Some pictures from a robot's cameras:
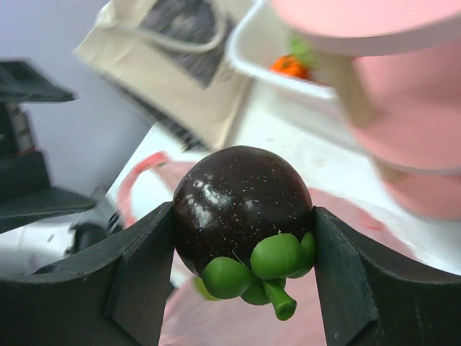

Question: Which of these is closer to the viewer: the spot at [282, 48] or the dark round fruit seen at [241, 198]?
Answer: dark round fruit seen at [241, 198]

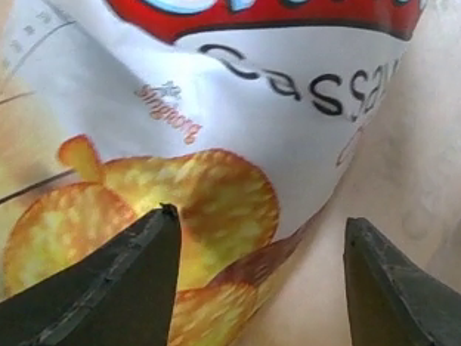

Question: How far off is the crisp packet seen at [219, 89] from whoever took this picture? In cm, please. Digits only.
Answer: 16.1

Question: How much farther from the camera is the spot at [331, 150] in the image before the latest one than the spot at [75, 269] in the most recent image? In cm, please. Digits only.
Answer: 43.3

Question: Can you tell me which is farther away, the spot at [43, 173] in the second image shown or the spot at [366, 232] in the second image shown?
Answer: spot at [43, 173] in the second image shown

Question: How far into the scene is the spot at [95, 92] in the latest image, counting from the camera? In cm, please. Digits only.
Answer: 18.0

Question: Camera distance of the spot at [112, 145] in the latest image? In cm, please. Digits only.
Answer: 17.6

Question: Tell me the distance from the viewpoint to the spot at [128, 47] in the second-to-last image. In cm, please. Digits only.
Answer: 56.0

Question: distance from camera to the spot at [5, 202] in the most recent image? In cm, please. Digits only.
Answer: 18.8

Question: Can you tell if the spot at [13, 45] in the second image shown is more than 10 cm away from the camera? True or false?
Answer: true

